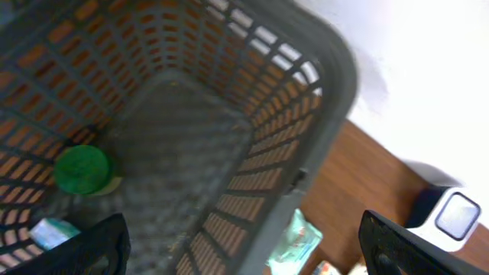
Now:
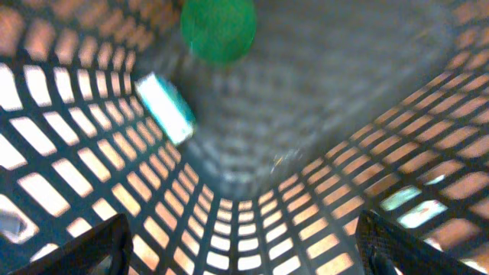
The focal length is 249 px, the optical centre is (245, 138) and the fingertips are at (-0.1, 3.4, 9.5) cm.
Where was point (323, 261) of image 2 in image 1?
out of view
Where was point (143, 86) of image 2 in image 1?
[35, 231]
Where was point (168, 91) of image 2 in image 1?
[60, 227]
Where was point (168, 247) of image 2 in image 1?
out of view
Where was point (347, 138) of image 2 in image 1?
[213, 208]
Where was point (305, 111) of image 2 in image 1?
[179, 201]
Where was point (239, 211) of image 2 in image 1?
out of view
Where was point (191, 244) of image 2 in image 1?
out of view
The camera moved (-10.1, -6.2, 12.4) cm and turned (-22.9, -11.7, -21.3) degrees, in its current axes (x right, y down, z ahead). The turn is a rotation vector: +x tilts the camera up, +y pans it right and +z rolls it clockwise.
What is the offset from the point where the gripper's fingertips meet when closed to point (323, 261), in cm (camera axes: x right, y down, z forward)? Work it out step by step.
In image 1: out of view, so can't triangulate
Depth by eye ~ 19.7 cm
Right of the camera ~ 6.2 cm
Down from the camera ~ 9.9 cm
Offset = (right, down, depth) - fingertips = (6.2, 9.9, 19.7) - (-0.1, 3.4, 9.5) = (6.3, 6.5, 10.2) cm
Would closing now pinch that exact spot? no
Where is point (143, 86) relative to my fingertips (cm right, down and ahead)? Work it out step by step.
In image 1: (35, 231)
Lens distortion: small, but the shift is too small to rely on once the turn is undone
Depth by eye ~ 25.6 cm
Right of the camera = (x - centre x) * depth / focal length = (143 - 245) * 25.6 / 249 = -10.5 cm
Down from the camera = (y - centre y) * depth / focal length = (86 - 138) * 25.6 / 249 = -5.3 cm
Offset = (right, down, depth) - fingertips = (-10.5, -5.3, 25.6) - (-0.1, 3.4, 9.5) = (-10.4, -8.7, 16.1) cm
Would closing now pinch that exact spot? no
